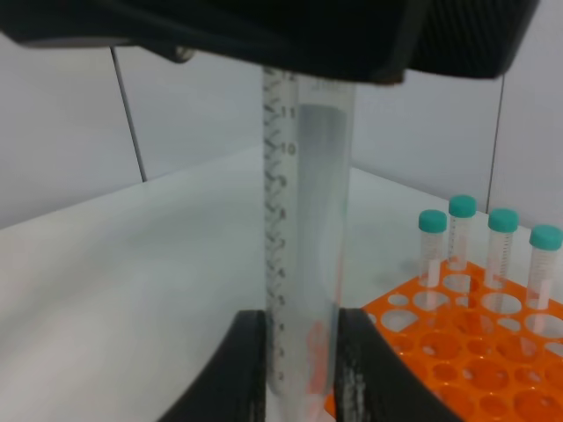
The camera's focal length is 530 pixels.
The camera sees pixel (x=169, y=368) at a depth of 43.3cm.
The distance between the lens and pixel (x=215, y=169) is 79.6cm.
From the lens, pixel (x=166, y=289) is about 53.1cm away.
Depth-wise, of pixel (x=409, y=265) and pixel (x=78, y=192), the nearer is pixel (x=409, y=265).
